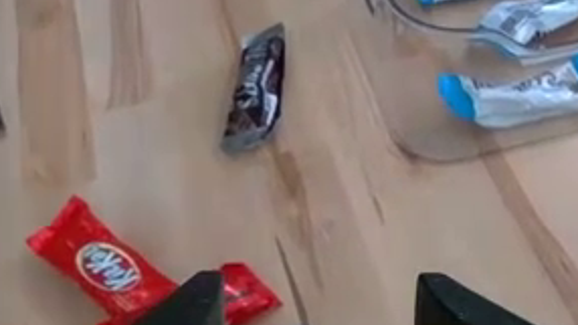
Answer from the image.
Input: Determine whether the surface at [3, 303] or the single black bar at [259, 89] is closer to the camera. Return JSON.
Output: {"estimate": "surface at [3, 303]"}
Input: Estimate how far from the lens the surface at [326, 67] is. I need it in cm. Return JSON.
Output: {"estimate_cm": 40.5}
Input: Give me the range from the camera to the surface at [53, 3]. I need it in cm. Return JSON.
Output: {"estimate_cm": 46.2}
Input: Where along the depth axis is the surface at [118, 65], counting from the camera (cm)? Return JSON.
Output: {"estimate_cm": 42.0}
